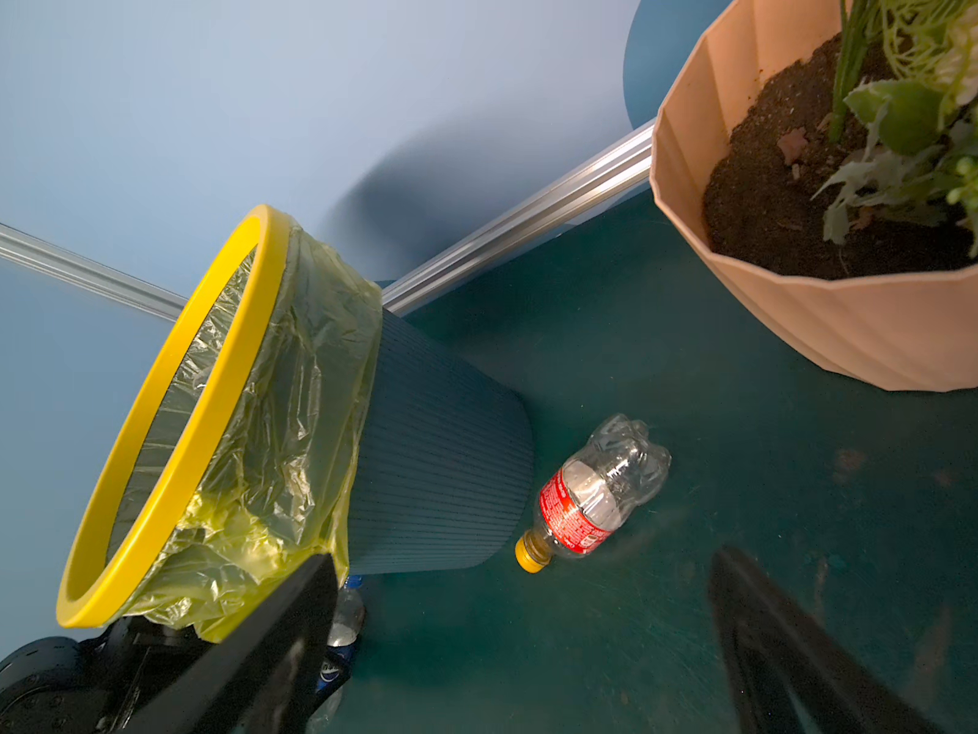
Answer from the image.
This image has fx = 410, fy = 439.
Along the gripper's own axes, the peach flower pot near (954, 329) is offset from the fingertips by 17.3cm right, 1.9cm up and 7.8cm forward.
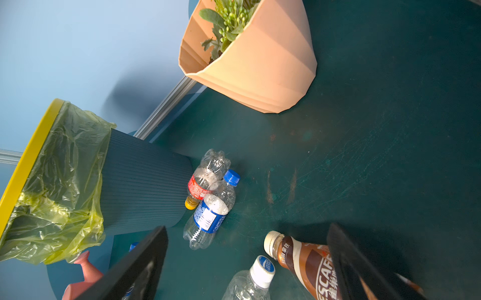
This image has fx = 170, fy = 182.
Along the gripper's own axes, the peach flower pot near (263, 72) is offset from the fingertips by 3.1cm right, 5.9cm up and 17.6cm forward.
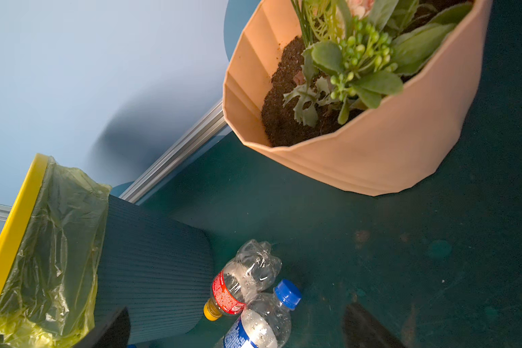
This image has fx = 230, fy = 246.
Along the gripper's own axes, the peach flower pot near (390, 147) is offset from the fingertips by 11.5cm right, 3.9cm up and 9.1cm forward.
